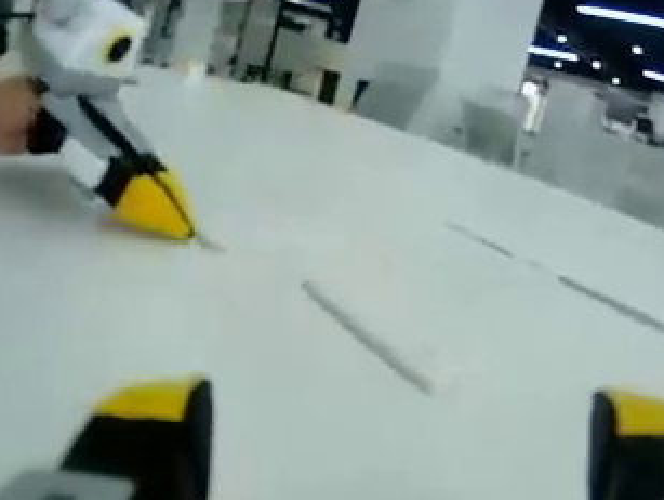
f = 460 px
1. what's the real distance the spot at pixel x=323, y=37 to the spot at pixel x=379, y=31
(in feet) Roughly is fine.
6 ft
2. Find the distance between the spot at pixel x=152, y=198 and the camera. (in feet) Roughly is fine.
1 ft
3. The spot at pixel x=379, y=31 or the spot at pixel x=334, y=11, which one's closer?
the spot at pixel x=379, y=31
4. If I'm looking through this camera, how far away is the spot at pixel x=245, y=224? (in feet) Roughly is fine.
1 ft
5. Camera-to-spot at pixel x=414, y=50 range? (in feet) Roughly is fine.
9 ft
6. How far away does the spot at pixel x=323, y=37 sit from the point where this was shot? (in feet) Roughly is fine.
15 ft
